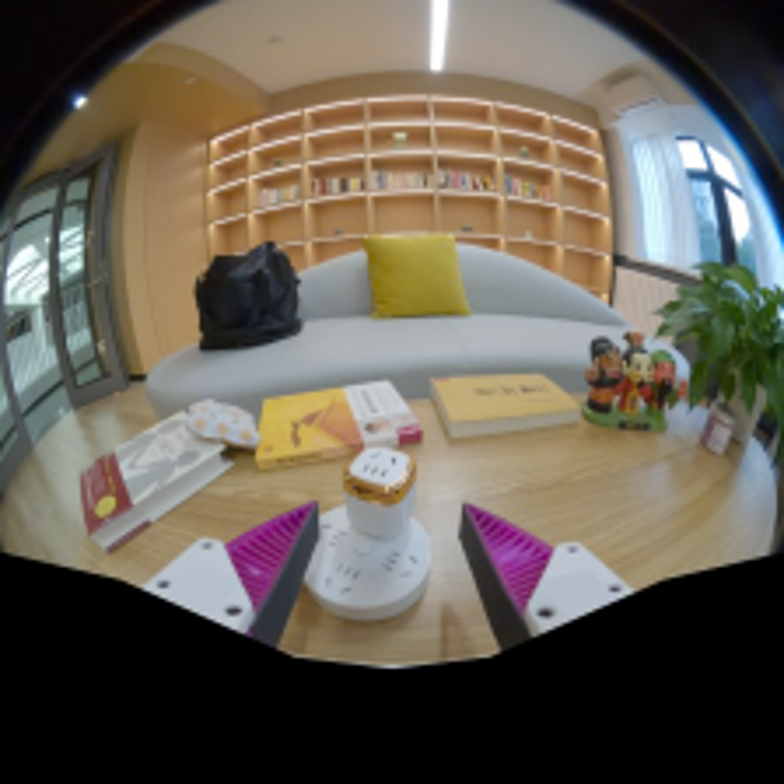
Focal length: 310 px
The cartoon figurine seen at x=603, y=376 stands 0.115 m high.
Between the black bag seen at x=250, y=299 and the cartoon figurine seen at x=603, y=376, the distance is 0.911 m.
